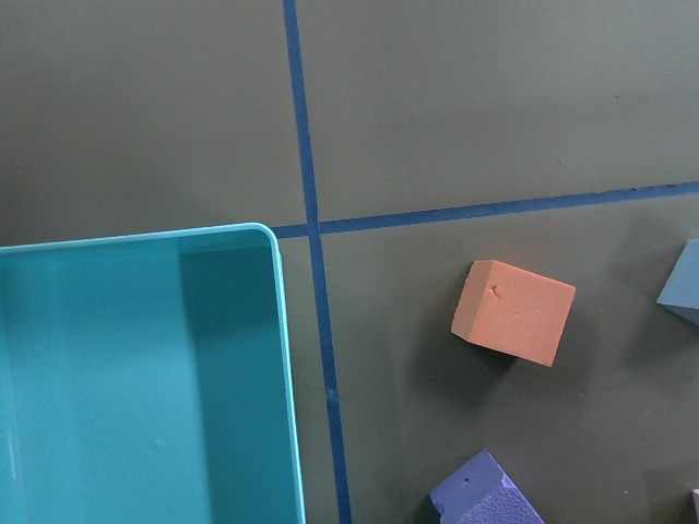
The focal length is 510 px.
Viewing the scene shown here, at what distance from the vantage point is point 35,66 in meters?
0.400

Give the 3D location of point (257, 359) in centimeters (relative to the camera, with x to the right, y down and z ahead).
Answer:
(-7.4, 7.6, 40.7)

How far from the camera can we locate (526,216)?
16.36 inches

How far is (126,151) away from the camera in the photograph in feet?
1.322

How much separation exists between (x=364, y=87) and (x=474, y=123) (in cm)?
9.4

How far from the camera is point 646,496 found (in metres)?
0.422

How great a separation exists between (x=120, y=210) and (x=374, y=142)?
0.209 m

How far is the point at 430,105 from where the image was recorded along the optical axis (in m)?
0.412

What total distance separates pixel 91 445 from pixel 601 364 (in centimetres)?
41.8

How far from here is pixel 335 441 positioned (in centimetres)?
41.2

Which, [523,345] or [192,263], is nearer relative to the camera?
[523,345]

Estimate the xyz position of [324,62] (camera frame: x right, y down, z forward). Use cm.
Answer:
(-2.0, -16.3, 40.8)

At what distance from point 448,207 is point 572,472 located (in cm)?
24.2

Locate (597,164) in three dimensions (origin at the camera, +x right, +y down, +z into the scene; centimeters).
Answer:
(20.4, -8.3, 41.7)

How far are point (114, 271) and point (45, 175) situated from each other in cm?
9.3

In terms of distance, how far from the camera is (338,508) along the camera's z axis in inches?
16.26

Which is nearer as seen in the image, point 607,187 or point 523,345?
point 523,345

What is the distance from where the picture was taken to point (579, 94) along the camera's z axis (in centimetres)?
41.6

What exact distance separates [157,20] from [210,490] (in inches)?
14.89

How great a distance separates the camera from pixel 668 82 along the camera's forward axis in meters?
0.419

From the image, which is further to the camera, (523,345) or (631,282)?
(631,282)
